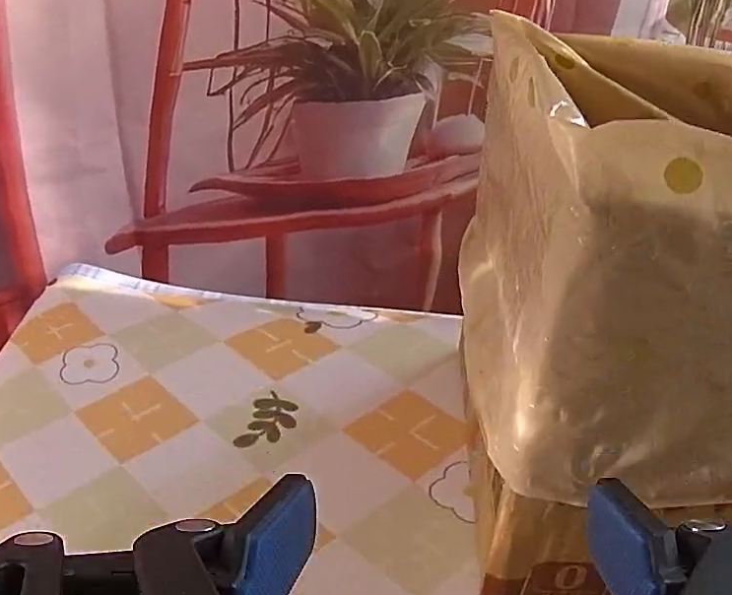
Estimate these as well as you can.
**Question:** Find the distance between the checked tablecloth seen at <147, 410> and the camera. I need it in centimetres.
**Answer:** Around 41.5 centimetres.

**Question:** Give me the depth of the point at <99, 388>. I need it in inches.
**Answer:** Roughly 16.8 inches.

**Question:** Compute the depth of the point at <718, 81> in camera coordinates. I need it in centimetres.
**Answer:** It's 35.1 centimetres away.

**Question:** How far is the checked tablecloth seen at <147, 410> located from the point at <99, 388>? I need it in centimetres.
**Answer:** Close to 3.8 centimetres.

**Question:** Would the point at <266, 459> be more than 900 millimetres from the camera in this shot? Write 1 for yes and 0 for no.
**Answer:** 0

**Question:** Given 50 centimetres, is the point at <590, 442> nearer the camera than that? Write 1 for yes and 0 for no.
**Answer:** 1

